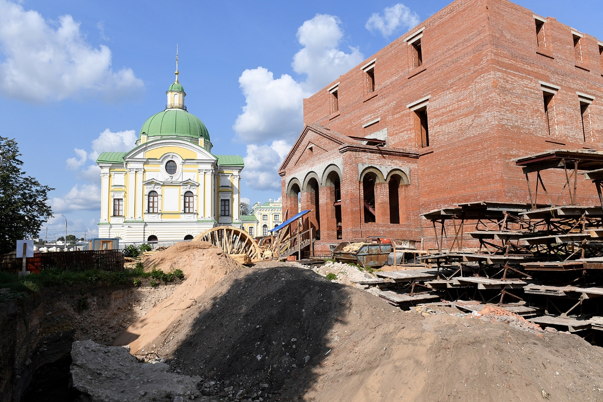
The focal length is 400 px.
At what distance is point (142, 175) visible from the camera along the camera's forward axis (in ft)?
134

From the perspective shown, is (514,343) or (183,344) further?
(183,344)

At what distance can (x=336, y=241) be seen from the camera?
73.8 ft

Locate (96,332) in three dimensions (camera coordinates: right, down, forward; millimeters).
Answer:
(-6959, 4472, 13461)

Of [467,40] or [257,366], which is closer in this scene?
[257,366]

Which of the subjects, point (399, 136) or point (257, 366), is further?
point (399, 136)

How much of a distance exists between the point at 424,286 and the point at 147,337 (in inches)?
379

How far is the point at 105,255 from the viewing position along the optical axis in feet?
54.7

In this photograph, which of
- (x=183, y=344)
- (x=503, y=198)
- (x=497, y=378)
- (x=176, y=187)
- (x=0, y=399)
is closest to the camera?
(x=497, y=378)

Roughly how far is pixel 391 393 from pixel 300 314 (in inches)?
153

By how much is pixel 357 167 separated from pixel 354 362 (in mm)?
14239

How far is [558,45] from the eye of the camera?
2264 cm

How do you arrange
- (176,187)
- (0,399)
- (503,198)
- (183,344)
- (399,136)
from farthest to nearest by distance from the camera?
(176,187) > (399,136) > (503,198) > (183,344) > (0,399)

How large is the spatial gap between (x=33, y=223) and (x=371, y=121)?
2063 centimetres

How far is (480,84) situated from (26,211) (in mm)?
22476

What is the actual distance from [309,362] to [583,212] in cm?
917

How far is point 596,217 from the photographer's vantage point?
42.2 ft

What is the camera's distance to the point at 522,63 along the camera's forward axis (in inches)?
814

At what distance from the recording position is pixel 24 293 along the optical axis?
10500mm

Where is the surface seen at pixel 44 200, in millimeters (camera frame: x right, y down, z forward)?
(-12034, -35, 18625)

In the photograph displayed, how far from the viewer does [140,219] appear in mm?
39969

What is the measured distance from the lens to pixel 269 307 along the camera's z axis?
11211 mm

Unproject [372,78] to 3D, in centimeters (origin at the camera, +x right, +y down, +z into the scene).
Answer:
(524, -912, 2947)
